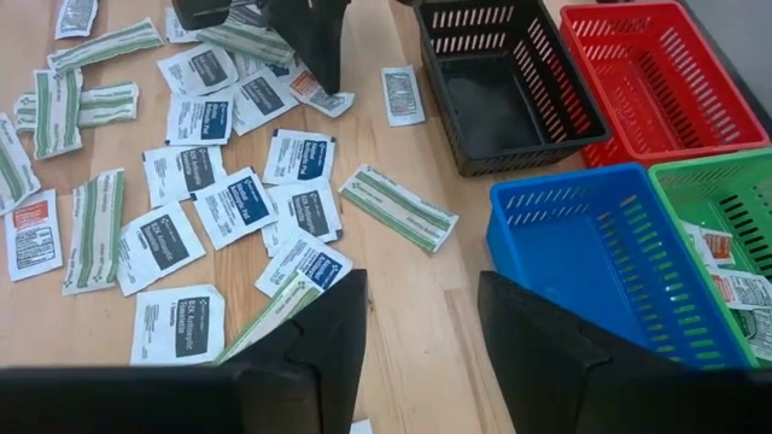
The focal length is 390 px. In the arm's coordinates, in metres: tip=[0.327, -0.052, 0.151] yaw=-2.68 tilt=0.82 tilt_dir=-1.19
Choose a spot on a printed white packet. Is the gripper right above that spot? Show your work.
Printed white packet: at (33, 241)
Where the gripper would land: (380, 356)
Error right in the picture ≈ -0.240 m
Error up in the picture ≈ 0.070 m
Picture right, in the arm's axes = (cos(yaw), sin(yaw)) = (cos(-2.68), sin(-2.68)) = (-0.895, -0.445)
Picture up, in the arm's axes = (-sin(yaw), cos(yaw)) = (0.445, -0.895)
Move = error right * picture right + error up * picture up = -0.240 * (-0.895, -0.445) + 0.070 * (0.445, -0.895) = (0.246, 0.044) m
Goal = tip + move = (0.327, -0.052) + (0.246, 0.044) = (0.573, -0.008) m
Distance to move = sqrt(0.246^2 + 0.044^2) = 0.250 m
Lined up (within 0.02 m)? 0.250 >= 0.02, so no
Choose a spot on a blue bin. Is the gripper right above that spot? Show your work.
Blue bin: at (585, 242)
Where the gripper would land: (380, 356)
Error right in the picture ≈ 0.155 m
Error up in the picture ≈ 0.084 m
Picture right, in the arm's axes = (cos(yaw), sin(yaw)) = (cos(-2.68), sin(-2.68)) = (-0.895, -0.445)
Picture up, in the arm's axes = (-sin(yaw), cos(yaw)) = (0.445, -0.895)
Move = error right * picture right + error up * picture up = 0.155 * (-0.895, -0.445) + 0.084 * (0.445, -0.895) = (-0.101, -0.144) m
Goal = tip + move = (0.327, -0.052) + (-0.101, -0.144) = (0.226, -0.196) m
Distance to move = sqrt((-0.101)^2 + (-0.144)^2) = 0.176 m
Lined up (within 0.02 m)? 0.176 >= 0.02, so no
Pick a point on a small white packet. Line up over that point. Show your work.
Small white packet: at (181, 312)
Where the gripper would land: (380, 356)
Error right in the picture ≈ -0.131 m
Error up in the picture ≈ 0.025 m
Picture right, in the arm's axes = (cos(yaw), sin(yaw)) = (cos(-2.68), sin(-2.68)) = (-0.895, -0.445)
Picture up, in the arm's axes = (-sin(yaw), cos(yaw)) = (0.445, -0.895)
Move = error right * picture right + error up * picture up = -0.131 * (-0.895, -0.445) + 0.025 * (0.445, -0.895) = (0.128, 0.036) m
Goal = tip + move = (0.327, -0.052) + (0.128, 0.036) = (0.455, -0.016) m
Distance to move = sqrt(0.128^2 + 0.036^2) = 0.133 m
Lined up to begin with (within 0.02 m)? 0.133 >= 0.02, so no
